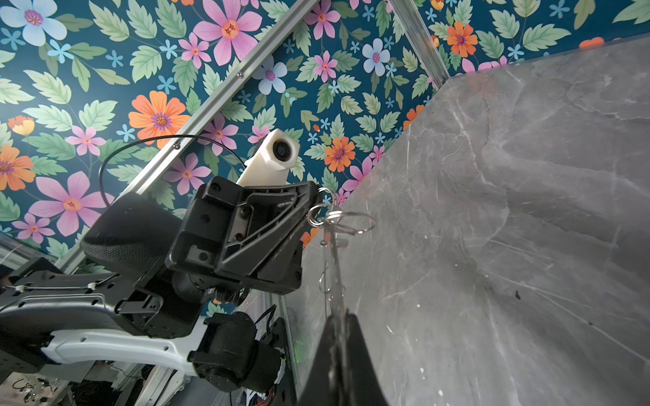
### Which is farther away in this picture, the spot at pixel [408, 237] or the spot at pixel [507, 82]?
spot at pixel [507, 82]

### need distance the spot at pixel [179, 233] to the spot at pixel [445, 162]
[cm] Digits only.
44.1

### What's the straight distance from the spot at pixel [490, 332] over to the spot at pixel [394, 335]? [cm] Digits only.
11.7

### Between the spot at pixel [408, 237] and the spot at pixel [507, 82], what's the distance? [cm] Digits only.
37.2

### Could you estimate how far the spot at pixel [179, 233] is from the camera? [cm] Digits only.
16.1

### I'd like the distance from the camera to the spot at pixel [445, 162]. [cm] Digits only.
45.3

